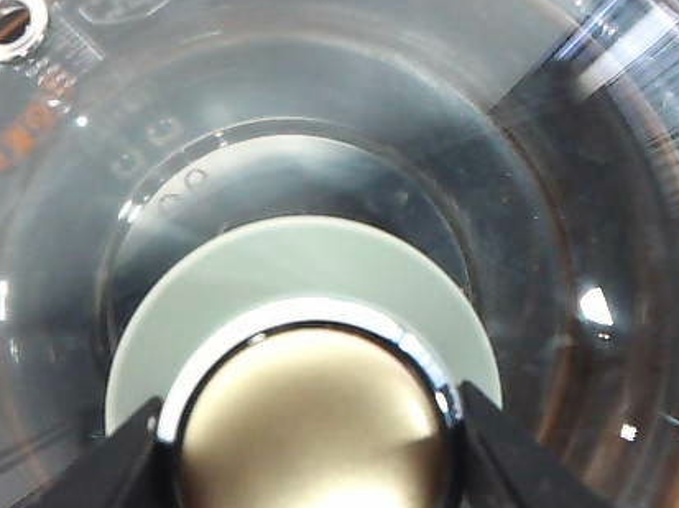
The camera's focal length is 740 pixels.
quick q: the spot at 235,494 under 25 cm from the cam?
Yes.
quick q: the spot at 306,367 under 20 cm from the cam?
Yes.
quick q: the spot at 22,48 under 8 cm from the cam?
No.
